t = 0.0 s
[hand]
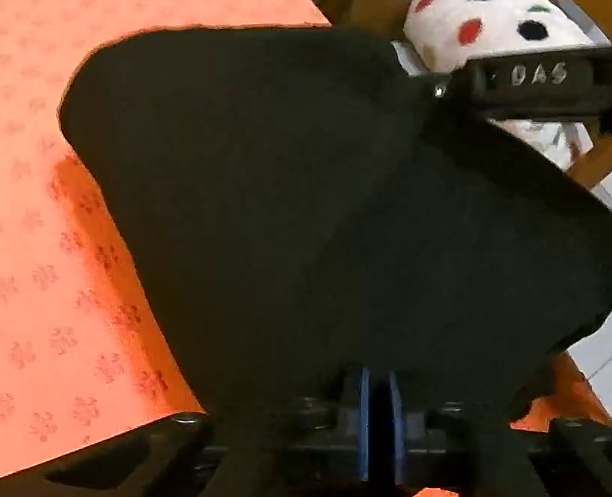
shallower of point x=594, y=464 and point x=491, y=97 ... point x=594, y=464
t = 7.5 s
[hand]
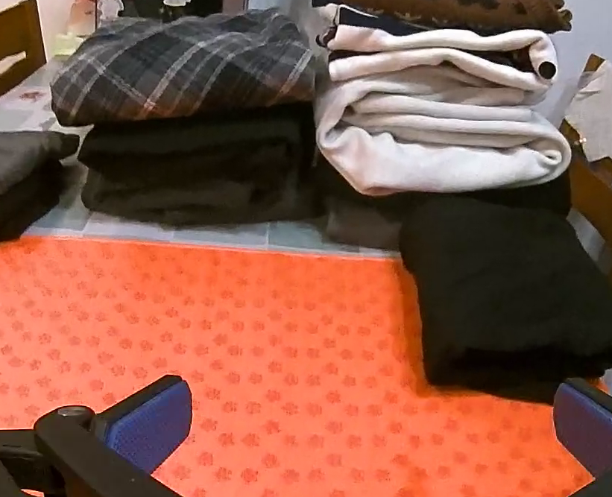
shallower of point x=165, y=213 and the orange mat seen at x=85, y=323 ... the orange mat seen at x=85, y=323
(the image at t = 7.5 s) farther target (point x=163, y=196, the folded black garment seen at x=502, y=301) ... point x=163, y=196
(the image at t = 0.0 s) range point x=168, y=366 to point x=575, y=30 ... 703 mm
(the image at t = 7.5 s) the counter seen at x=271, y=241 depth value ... 568 mm
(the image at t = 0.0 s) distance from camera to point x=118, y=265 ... 222 mm
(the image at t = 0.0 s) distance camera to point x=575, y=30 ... 654 mm
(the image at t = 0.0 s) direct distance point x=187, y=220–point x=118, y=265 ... 64 mm
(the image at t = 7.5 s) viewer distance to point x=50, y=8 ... 1063 mm
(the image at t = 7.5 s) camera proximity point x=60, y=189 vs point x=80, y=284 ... point x=80, y=284
